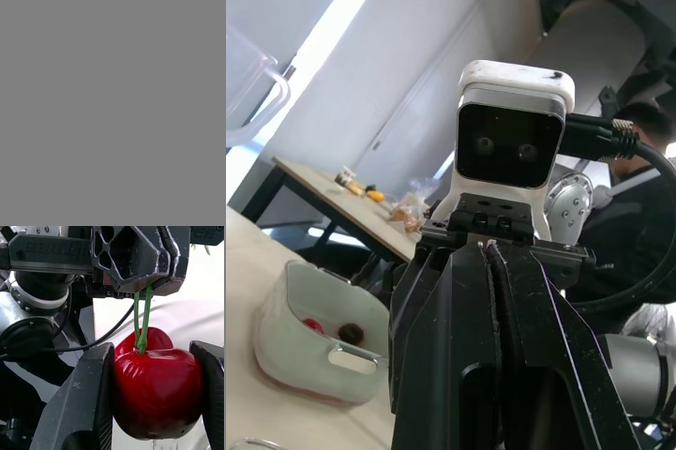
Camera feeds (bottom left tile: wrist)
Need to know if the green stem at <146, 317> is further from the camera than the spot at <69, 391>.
Yes.

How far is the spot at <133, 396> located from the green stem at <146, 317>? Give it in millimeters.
26mm.

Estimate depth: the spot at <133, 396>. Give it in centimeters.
7.5cm.

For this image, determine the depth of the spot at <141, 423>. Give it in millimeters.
76mm.

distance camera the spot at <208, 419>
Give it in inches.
3.1in.

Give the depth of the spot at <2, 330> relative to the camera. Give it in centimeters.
29.2cm.

